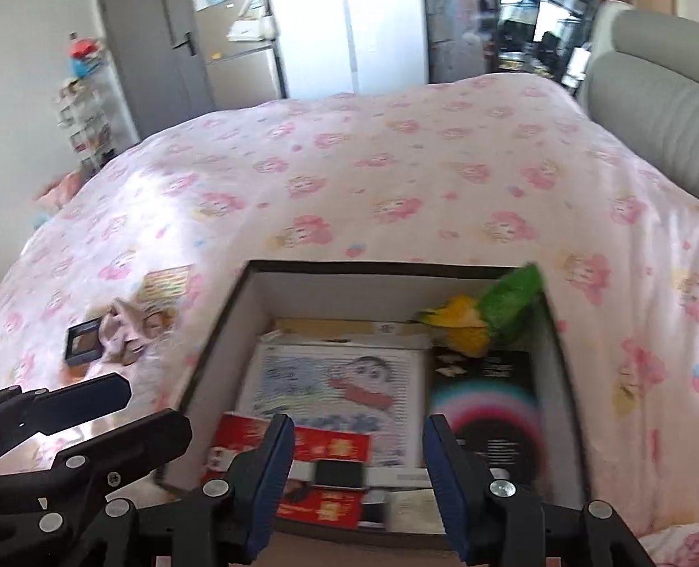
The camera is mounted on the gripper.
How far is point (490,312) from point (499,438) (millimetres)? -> 111 mm
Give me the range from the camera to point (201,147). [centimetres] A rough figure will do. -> 89 cm
